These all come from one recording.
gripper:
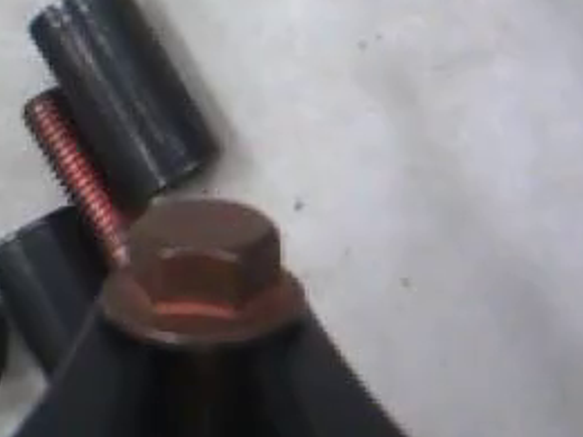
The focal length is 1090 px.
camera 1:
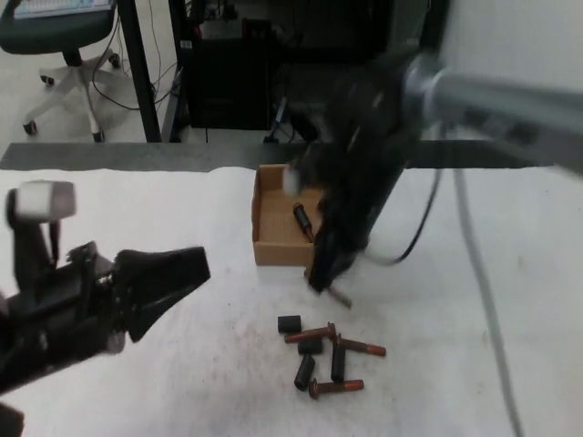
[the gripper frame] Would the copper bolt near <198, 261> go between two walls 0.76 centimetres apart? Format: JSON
{"value": false}
